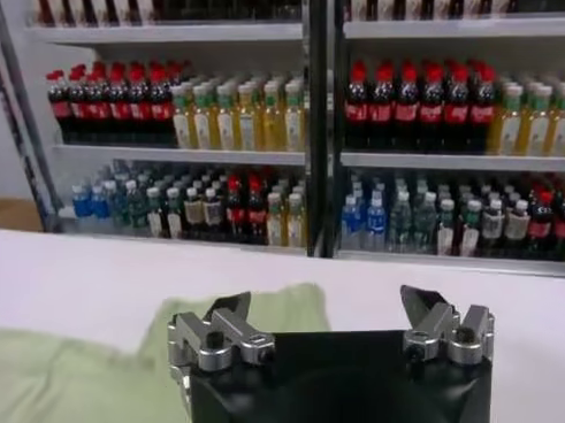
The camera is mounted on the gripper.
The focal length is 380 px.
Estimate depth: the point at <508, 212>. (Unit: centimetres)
108.6 centimeters.

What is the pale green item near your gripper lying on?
A white tabletop

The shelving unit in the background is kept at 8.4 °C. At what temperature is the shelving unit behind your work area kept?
8.4 °C

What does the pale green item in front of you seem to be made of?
It seems to be made of soft fabric.

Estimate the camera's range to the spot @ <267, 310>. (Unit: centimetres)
39.2 centimeters.

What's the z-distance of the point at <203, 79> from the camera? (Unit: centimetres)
130.8 centimeters.

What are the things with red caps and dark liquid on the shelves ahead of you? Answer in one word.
Bottles

